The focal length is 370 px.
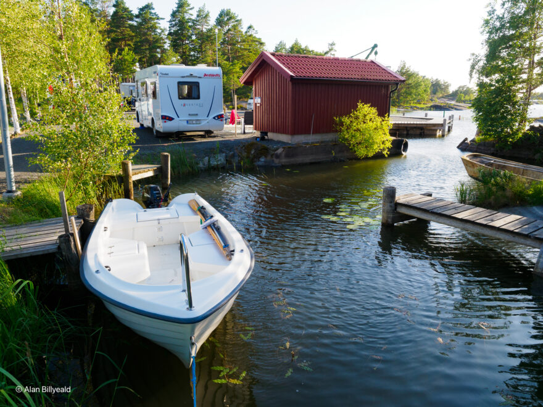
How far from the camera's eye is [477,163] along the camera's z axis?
35.5 feet

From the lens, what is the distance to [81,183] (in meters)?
8.02

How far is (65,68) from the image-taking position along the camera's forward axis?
1208cm

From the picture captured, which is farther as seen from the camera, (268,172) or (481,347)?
(268,172)

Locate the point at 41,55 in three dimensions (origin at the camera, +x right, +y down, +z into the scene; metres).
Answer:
(-9.64, -6.21, 15.32)

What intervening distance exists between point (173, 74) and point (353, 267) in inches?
478

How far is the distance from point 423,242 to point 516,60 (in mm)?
17148

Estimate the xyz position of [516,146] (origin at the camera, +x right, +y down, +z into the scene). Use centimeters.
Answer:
(1248, -291, 1867)

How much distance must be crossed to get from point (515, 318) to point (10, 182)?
351 inches

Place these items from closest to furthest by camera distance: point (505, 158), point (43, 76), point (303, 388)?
point (303, 388) → point (43, 76) → point (505, 158)

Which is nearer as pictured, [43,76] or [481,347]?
[481,347]

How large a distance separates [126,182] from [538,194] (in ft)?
31.8

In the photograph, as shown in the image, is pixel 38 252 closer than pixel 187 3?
Yes

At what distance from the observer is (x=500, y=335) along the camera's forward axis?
4523 millimetres

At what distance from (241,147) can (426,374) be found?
1250 centimetres

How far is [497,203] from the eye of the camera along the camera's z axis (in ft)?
29.9

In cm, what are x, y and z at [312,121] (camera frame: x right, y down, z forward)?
(183, -368, 1634)

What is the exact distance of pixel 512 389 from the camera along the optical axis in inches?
145

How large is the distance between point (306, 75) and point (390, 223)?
9449mm

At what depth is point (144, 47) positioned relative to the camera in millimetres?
44906

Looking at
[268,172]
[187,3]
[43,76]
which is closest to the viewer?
[43,76]

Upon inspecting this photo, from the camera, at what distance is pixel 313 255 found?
22.5 feet

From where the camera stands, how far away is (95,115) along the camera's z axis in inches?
295
